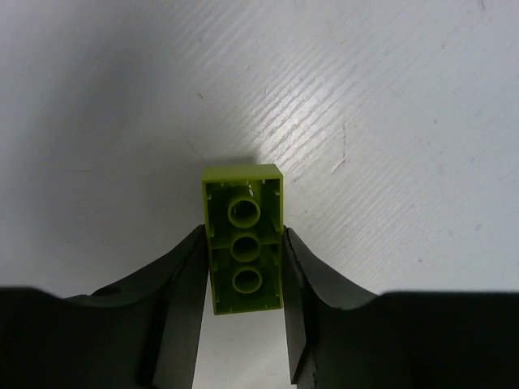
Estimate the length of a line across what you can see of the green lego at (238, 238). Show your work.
Actual span ≈ 3.1 cm
Edges: (208, 241), (281, 235)
Apparent span = √((281 - 208)² + (241 - 235)²) = 73 px
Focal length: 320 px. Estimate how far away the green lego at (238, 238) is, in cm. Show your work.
Distance = focal length · actual span / apparent span = 320 · 3.1 / 73 = 13.6 cm
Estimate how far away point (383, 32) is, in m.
0.15
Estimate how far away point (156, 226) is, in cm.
15.9
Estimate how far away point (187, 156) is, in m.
0.15
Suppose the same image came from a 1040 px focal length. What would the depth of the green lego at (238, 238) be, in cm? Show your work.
Distance = focal length · actual span / apparent span = 1040 · 3.1 / 73 = 44.2 cm
